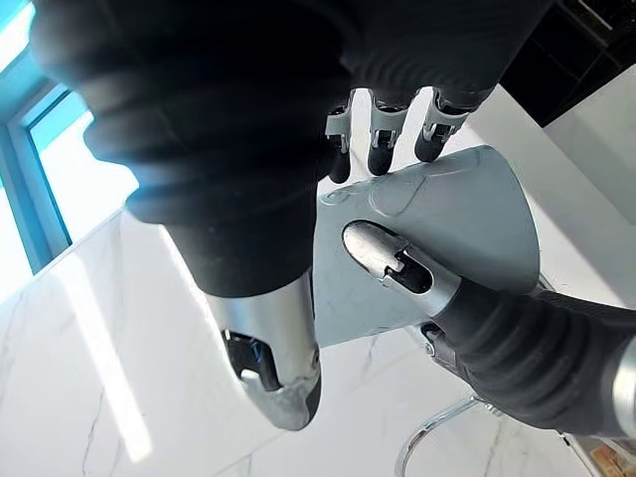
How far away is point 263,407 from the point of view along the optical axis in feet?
0.273

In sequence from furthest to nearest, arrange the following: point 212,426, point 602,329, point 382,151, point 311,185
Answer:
point 212,426
point 382,151
point 602,329
point 311,185

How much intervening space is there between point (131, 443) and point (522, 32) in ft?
2.438

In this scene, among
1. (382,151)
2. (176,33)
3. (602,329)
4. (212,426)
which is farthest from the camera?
(212,426)

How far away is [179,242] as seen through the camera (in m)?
0.062

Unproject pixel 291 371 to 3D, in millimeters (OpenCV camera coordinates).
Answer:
(-5, 31, 78)

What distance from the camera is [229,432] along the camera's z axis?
0.519 m

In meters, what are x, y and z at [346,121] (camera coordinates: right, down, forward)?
(0.020, -0.070, 0.164)

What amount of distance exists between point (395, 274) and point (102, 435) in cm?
71.7

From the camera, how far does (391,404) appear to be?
0.583 metres

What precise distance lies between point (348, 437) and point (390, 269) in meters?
0.560

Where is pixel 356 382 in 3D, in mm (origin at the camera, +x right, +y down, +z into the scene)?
(90, 261, 593)

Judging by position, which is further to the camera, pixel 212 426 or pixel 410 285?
pixel 212 426

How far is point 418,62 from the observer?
2.61 inches

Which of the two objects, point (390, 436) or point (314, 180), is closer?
point (314, 180)

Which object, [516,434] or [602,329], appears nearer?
[602,329]

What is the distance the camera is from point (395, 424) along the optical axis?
578 mm

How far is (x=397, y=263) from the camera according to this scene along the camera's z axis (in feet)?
0.382

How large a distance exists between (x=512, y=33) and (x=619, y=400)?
105 millimetres

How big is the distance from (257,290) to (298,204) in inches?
0.81

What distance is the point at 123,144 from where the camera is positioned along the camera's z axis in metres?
0.048

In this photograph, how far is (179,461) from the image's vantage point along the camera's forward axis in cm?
52.7

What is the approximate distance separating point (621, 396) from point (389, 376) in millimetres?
545
